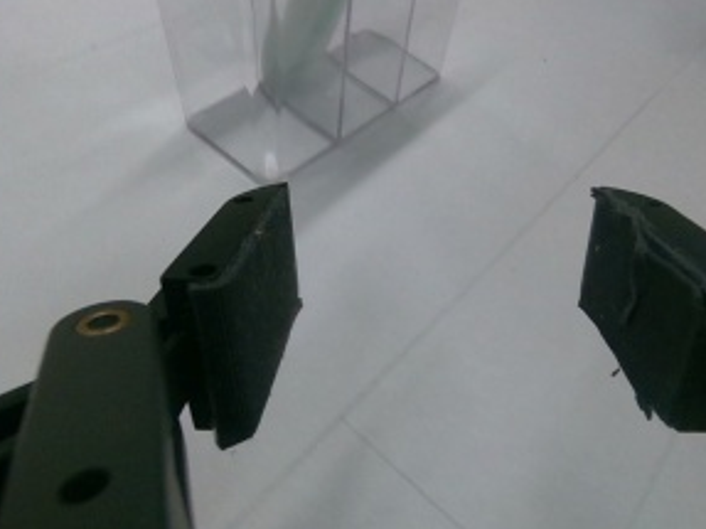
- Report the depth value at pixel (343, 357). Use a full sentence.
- Relative to the camera, pixel (343, 357) sits at a depth of 190mm.
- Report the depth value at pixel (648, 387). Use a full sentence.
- Relative to the camera, pixel (648, 387) sits at a depth of 88mm.
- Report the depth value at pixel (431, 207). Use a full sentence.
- Relative to the camera, pixel (431, 207) sits at a depth of 234mm.
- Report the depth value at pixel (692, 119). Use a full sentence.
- Relative to the camera, pixel (692, 119) sits at a depth of 289mm.
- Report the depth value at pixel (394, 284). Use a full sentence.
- Relative to the camera, pixel (394, 284) sits at a depth of 209mm.
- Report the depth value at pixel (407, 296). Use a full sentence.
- Relative to the camera, pixel (407, 296) sits at a depth of 206mm.
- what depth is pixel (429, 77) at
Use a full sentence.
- Pixel (429, 77) has a depth from the camera of 285mm.
